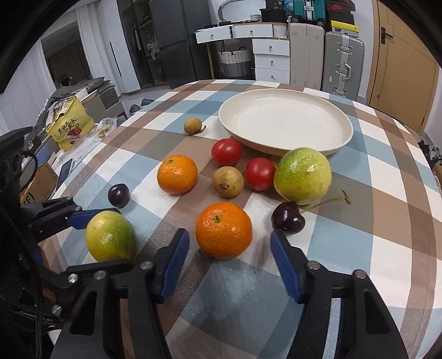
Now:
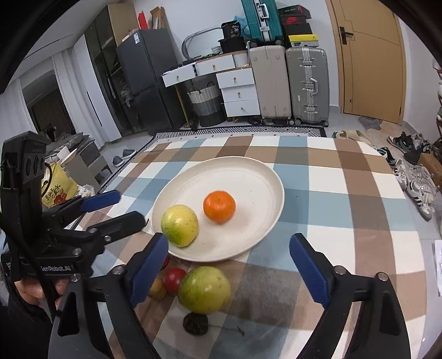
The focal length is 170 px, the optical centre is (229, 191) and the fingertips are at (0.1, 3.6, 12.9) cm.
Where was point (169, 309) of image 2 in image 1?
[244, 206]
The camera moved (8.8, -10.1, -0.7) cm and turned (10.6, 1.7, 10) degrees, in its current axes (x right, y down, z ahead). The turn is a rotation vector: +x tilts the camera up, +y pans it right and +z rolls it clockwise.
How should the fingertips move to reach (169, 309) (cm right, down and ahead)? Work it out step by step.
Same point in image 1: (244, 206)
Lens distortion: too large to triangulate
Depth by eye ≈ 16.5 cm
Right of the camera ≈ -7.6 cm
Down from the camera ≈ 14.9 cm
Offset = (right, down, depth) - fingertips = (-7.6, 14.9, 16.5) - (0.1, 3.6, 12.9) = (-7.7, 11.3, 3.6) cm
If I closed now, would that point be between the fingertips? no
